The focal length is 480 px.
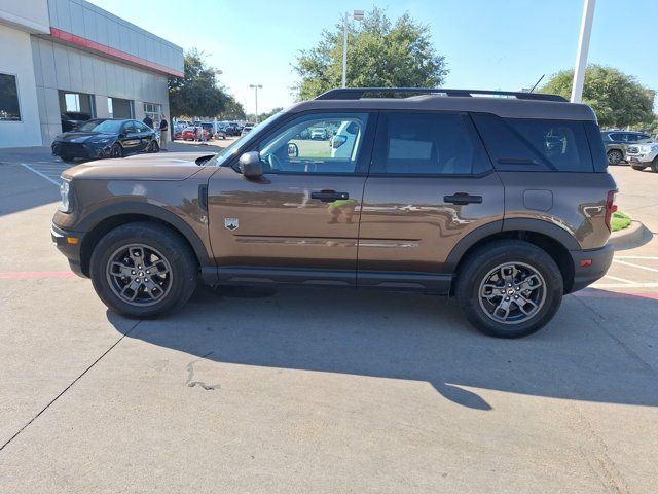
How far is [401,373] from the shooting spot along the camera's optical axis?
136 inches

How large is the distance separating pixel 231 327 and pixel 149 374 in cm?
90

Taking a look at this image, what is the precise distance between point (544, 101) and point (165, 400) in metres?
3.68

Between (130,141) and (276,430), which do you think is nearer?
(276,430)

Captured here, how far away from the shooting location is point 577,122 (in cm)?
387

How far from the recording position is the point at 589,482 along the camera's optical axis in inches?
96.5

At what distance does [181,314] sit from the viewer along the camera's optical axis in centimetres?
436

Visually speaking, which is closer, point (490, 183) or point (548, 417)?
point (548, 417)

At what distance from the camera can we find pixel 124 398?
303cm

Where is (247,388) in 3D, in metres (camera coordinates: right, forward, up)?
(-0.54, 3.20, -0.94)

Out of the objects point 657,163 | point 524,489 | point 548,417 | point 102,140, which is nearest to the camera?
point 524,489

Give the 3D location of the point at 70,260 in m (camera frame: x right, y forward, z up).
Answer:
(-2.24, 4.17, -0.12)

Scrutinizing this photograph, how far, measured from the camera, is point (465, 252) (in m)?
4.00

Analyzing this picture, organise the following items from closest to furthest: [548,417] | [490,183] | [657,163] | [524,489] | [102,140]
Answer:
[524,489]
[548,417]
[490,183]
[102,140]
[657,163]

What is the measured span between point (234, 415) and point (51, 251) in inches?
178

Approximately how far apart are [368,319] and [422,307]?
0.68m

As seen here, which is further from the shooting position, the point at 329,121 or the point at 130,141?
the point at 130,141

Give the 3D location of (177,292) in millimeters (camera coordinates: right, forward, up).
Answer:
(-1290, 4094, -389)

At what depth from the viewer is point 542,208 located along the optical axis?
12.5 feet

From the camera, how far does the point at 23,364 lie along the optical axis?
3375 millimetres

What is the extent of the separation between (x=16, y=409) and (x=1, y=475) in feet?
2.01

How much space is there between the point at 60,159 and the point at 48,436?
16134 millimetres

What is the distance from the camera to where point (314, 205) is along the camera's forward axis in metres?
3.85
